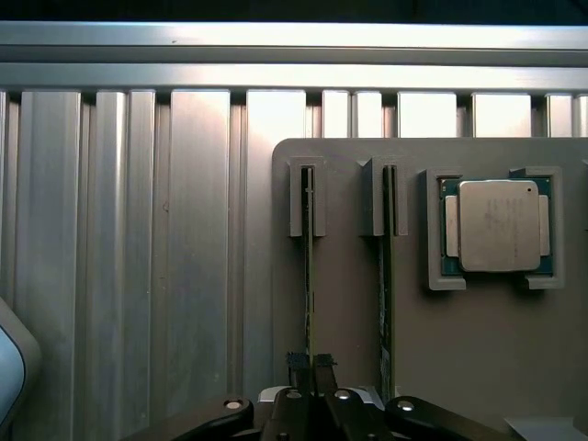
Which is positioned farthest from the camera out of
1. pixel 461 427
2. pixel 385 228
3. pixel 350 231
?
pixel 350 231

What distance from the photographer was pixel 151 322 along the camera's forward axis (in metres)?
0.186

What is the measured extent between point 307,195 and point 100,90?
12.8 cm

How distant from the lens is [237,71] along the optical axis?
191mm

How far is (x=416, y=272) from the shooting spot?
0.178 m

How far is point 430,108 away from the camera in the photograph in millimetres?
190

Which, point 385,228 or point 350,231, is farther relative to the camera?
point 350,231

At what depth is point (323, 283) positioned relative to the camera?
178 millimetres

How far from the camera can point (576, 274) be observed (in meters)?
0.179

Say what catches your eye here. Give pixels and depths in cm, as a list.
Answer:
- square silver processor chip (498, 225): 16.5 cm
- grey holder (348, 311): 17.7 cm

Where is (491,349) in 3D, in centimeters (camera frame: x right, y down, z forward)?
(9.8, 6.2, 17.7)

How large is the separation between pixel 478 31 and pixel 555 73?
47 mm

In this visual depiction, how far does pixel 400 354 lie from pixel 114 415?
0.149 metres

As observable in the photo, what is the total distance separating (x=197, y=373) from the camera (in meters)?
0.184

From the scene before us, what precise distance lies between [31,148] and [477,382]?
0.847 ft

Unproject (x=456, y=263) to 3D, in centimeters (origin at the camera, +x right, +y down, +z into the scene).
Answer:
(7.6, 1.8, 16.7)

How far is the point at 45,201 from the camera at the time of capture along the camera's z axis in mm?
188
